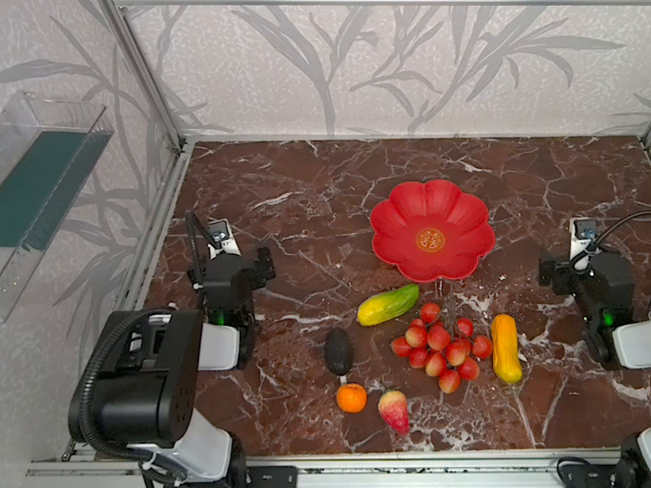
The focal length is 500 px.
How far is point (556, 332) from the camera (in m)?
0.934
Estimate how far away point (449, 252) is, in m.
1.030
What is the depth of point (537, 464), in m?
0.799
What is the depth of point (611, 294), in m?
0.732
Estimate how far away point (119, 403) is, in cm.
45.3
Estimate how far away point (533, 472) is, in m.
0.790
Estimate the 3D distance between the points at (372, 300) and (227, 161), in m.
0.526
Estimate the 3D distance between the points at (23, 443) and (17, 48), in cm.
61.1
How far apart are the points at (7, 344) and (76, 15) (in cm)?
56.5
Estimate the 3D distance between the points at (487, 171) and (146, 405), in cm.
87.8
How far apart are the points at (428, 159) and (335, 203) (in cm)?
25.0
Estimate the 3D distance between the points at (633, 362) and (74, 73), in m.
1.023
